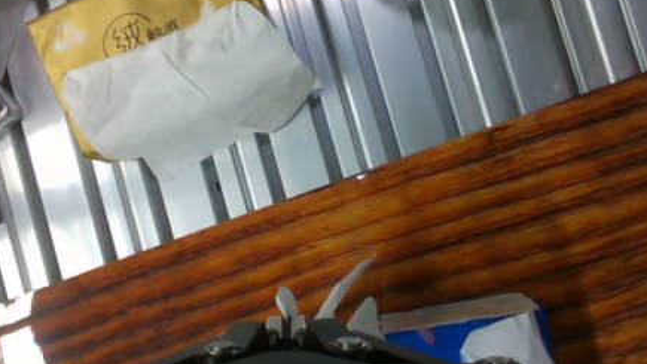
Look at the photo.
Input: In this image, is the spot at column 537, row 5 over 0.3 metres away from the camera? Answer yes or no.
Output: Yes.
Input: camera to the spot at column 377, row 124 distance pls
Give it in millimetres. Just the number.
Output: 434
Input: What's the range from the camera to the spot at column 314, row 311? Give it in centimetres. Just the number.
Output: 43.8
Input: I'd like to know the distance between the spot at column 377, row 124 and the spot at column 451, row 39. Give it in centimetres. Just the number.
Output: 7.2
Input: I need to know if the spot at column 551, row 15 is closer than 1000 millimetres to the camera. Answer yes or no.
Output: Yes.
